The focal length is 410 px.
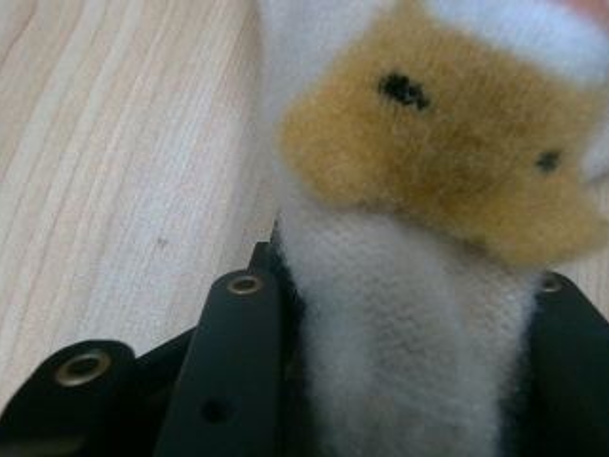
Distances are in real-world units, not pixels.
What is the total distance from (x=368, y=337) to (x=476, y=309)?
0.02m

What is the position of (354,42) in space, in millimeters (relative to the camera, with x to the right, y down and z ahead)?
(9, -31, 69)

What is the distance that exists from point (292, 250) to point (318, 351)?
0.72 inches

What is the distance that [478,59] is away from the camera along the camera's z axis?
2.39 inches

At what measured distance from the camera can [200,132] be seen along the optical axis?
12.5cm

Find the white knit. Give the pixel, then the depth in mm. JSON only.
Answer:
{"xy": [404, 351], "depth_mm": 66}

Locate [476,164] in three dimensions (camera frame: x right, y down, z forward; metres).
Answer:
(0.027, -0.010, 0.063)

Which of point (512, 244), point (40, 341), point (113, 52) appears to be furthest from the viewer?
point (113, 52)

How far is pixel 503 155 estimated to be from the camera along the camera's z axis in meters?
0.06

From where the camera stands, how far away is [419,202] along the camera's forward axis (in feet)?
0.22

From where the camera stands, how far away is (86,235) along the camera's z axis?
0.12 meters

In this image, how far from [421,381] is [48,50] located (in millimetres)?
149

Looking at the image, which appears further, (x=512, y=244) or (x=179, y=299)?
(x=179, y=299)

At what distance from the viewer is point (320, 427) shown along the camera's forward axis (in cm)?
6.9

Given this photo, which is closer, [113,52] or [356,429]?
[356,429]

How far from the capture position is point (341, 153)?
2.68 inches

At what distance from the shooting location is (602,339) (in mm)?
60

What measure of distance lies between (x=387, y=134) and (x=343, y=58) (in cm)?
1.6
